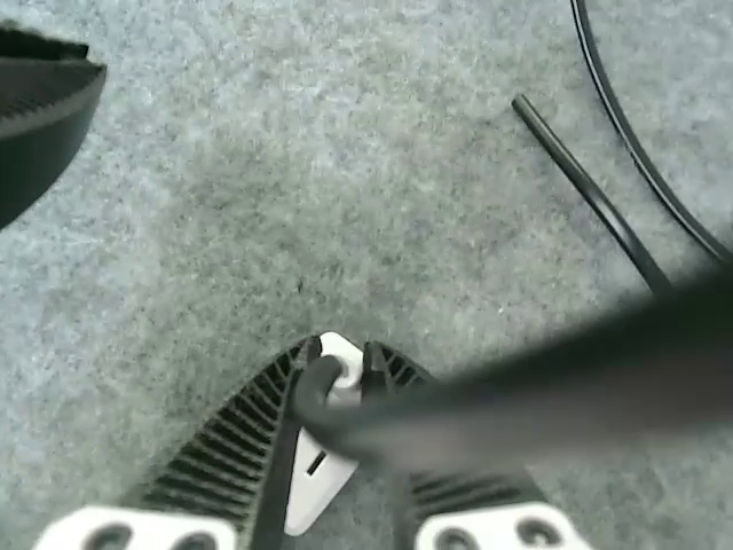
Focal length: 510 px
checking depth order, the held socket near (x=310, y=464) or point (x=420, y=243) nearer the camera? held socket near (x=310, y=464)
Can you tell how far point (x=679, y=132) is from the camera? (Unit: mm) 183
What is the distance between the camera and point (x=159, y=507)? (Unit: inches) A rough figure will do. 3
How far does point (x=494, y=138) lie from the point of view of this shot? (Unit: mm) 184
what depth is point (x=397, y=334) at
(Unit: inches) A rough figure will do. 7
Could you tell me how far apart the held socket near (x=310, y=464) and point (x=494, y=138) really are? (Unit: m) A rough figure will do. 0.12
